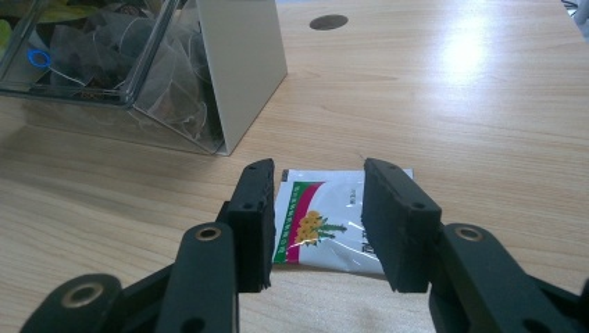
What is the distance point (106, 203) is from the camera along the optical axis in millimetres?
220

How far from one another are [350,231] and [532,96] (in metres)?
0.18

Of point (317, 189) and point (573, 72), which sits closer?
point (317, 189)

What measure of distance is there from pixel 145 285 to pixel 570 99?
28.8 cm

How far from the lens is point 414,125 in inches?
8.84

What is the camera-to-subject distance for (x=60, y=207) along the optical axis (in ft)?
0.74

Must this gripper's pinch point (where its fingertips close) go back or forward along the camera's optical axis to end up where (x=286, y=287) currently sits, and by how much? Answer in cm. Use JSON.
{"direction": "forward", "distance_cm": 4.5}

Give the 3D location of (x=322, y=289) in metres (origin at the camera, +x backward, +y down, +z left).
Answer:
(-0.153, 0.063, -0.015)

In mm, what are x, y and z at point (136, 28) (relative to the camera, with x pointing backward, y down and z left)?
(-221, -102, 116)

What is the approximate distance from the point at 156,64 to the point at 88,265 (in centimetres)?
12.9

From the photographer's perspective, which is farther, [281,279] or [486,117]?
[486,117]

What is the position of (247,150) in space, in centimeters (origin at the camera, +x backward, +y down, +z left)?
(-23.5, -1.2, 3.6)

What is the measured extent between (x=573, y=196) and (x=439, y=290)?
0.513 feet

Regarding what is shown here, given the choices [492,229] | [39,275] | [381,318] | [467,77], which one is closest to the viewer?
[381,318]

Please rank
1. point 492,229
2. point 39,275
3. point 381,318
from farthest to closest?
point 39,275, point 492,229, point 381,318

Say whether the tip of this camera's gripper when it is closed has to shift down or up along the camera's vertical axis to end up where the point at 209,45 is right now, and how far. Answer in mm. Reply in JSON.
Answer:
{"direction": "up", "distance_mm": 84}

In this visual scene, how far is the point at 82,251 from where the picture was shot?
0.633 ft

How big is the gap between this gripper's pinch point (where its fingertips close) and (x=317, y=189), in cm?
7.8

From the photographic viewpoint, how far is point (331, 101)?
26.3cm

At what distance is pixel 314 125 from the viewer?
0.800 feet

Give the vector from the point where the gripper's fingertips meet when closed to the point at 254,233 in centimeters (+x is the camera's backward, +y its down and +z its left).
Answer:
(3.8, 1.0, 1.8)

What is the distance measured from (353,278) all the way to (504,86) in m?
0.20

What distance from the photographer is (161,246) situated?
187 millimetres

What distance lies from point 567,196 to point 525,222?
0.105 ft

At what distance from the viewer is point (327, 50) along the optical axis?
0.33 meters

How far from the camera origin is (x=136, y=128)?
210mm

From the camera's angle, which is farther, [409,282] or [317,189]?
[317,189]
